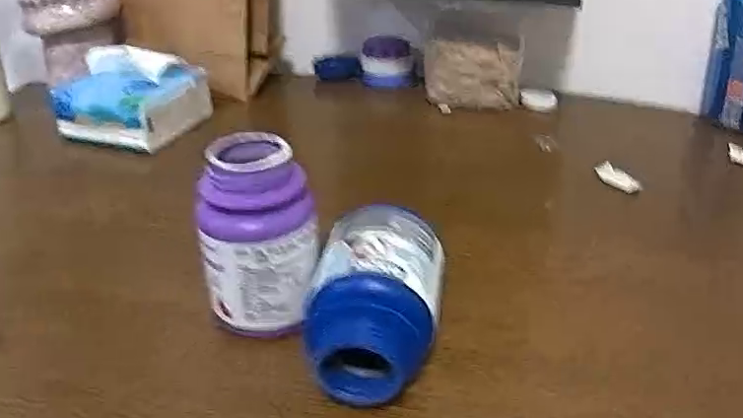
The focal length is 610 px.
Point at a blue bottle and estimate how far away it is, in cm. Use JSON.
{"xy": [375, 303], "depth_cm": 26.4}
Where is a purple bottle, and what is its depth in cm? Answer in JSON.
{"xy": [255, 250], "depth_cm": 29.7}
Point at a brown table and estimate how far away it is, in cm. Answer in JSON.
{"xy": [605, 317], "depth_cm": 32.5}
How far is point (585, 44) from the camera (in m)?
0.593
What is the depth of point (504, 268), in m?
0.371
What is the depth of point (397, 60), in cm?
63.7
